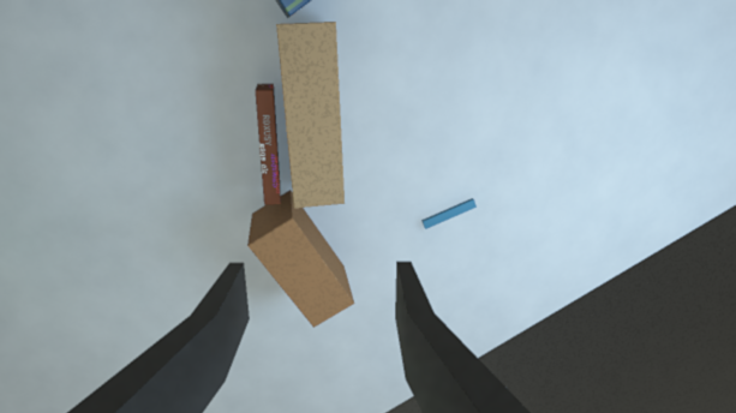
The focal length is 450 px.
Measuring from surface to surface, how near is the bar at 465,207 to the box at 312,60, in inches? 4.2in
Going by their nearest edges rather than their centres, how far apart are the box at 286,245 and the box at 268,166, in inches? 0.3in
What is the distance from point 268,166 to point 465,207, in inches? 8.9in
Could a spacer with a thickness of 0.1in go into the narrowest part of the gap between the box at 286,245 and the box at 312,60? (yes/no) yes
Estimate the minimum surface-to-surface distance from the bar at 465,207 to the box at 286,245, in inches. 4.0in
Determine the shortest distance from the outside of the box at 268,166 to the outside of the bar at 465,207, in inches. 6.3in
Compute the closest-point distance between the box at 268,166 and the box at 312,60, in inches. 0.3in
